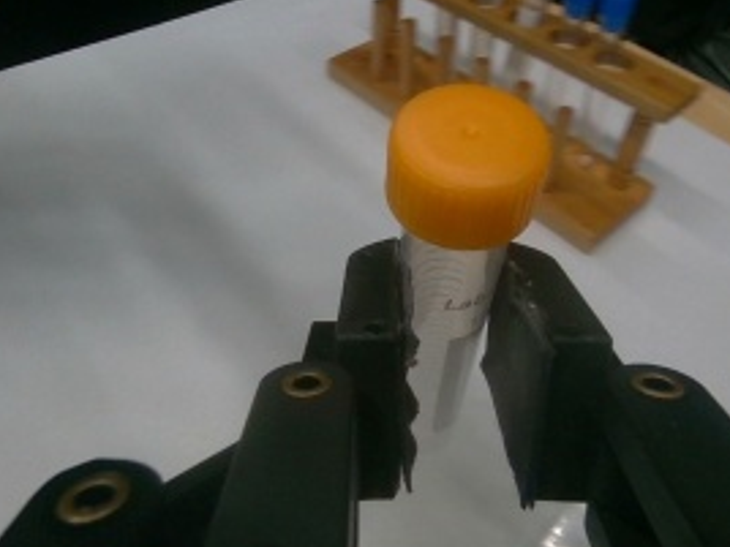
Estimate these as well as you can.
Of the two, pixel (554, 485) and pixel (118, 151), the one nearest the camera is pixel (554, 485).
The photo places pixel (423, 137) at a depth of 7.1 centimetres.
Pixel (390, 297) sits 8.4 centimetres from the camera.
